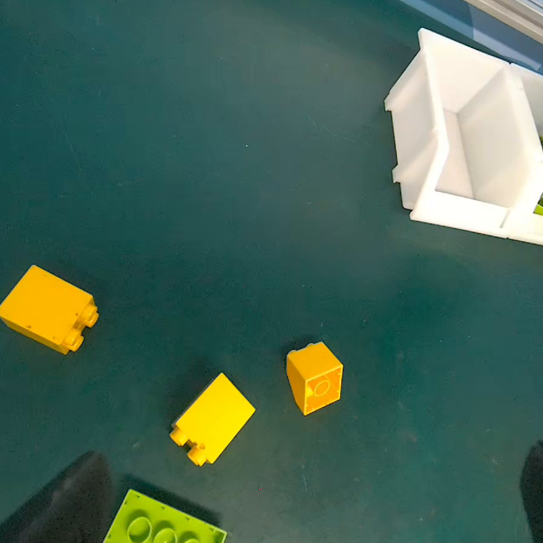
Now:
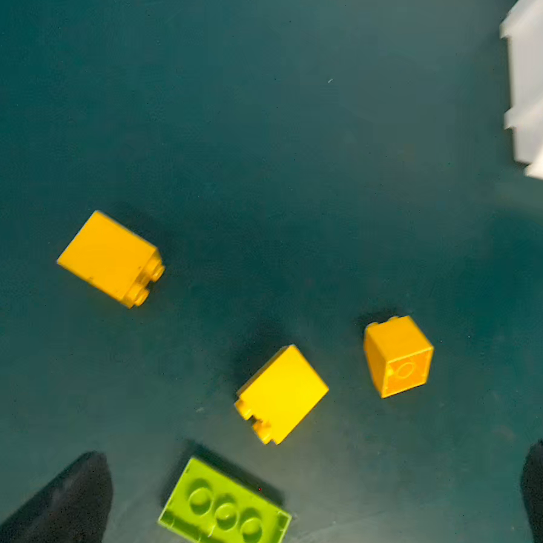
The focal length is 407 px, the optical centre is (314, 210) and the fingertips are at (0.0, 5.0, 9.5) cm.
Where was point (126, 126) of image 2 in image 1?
[60, 187]
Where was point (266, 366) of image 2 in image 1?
[198, 394]
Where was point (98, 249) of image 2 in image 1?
[36, 299]
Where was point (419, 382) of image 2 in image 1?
[335, 398]
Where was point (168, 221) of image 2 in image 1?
[102, 272]
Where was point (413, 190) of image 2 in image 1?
[321, 235]
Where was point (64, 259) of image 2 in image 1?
[2, 310]
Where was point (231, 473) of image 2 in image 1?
[168, 501]
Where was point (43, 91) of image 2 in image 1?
out of view
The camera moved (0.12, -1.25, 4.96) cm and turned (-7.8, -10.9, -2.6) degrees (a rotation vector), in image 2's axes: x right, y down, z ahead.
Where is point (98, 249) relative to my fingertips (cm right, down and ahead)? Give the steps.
Same point in image 1: (36, 299)
Lens distortion: small
With the camera's turn undone = (36, 299) rotated by (7.8, 10.9, 2.6) degrees = (139, 227)
Parallax in x = 139 - 98 = 41 px
Pixels from centre = 139 - 314 = -175 px
Depth = (focal length * move right - pixels from centre * move ahead) / parallax = (407 * 0.12 - (-175) * 4.96) / 41 = (48.84 - (-868)) / 41 = 916.84 / 41 = 22.4 cm
Right of the camera = (x - centre x) * depth / focal length = (98 - 314) * 22.4 / 407 = -11.9 cm
Down from the camera = (y - centre y) * depth / focal length = (249 - 210) * 22.4 / 407 = 2.1 cm
From the fingertips = (right, down, depth) - fingertips = (-11.9, 2.1, 22.4) - (0.0, 5.0, 9.5) = (-11.9, -2.9, 12.9) cm
Between the fingers? no
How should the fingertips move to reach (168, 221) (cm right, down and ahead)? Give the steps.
Same point in image 1: (102, 272)
Lens distortion: small
With the camera's turn undone = (102, 272) rotated by (7.8, 10.9, 2.6) degrees = (193, 206)
Parallax in x = 193 - 168 = 25 px
Pixels from centre = 193 - 314 = -121 px
Depth = (focal length * move right - pixels from centre * move ahead) / parallax = (407 * 0.12 - (-121) * 4.96) / 25 = (48.84 - (-600.16)) / 25 = 649 / 25 = 26.0 cm
Right of the camera = (x - centre x) * depth / focal length = (168 - 314) * 26.0 / 407 = -9.3 cm
Down from the camera = (y - centre y) * depth / focal length = (221 - 210) * 26.0 / 407 = 0.7 cm
From the fingertips = (right, down, depth) - fingertips = (-9.3, 0.7, 26.0) - (0.0, 5.0, 9.5) = (-9.3, -4.3, 16.5) cm
Between the fingers? no
